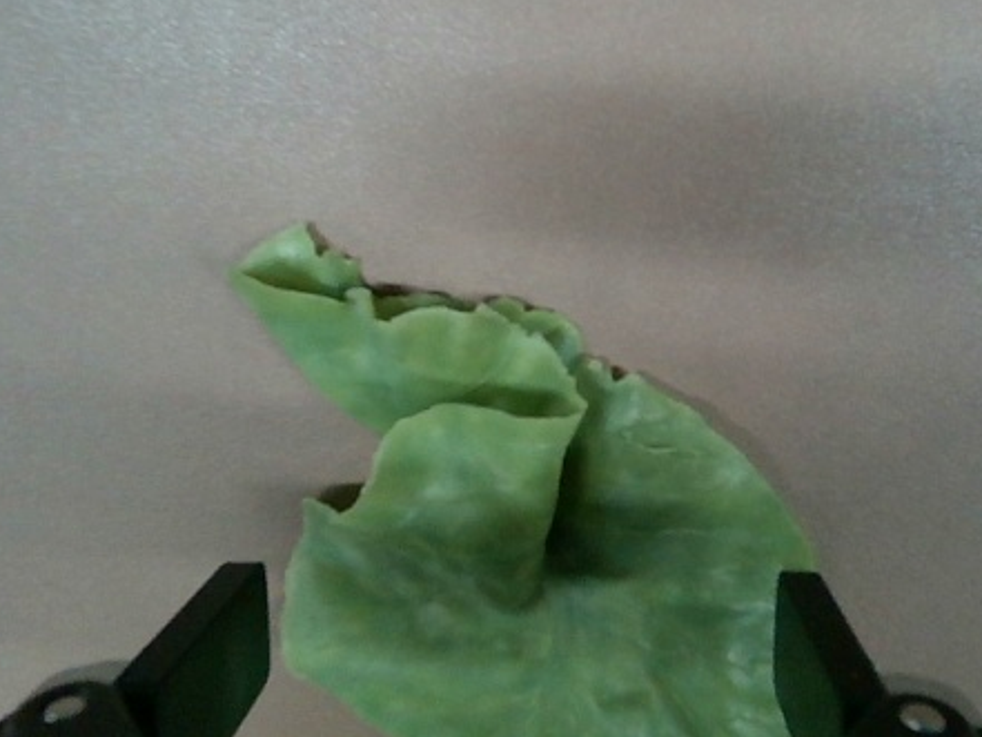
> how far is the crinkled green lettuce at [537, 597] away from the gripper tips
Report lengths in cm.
1.0 centimetres
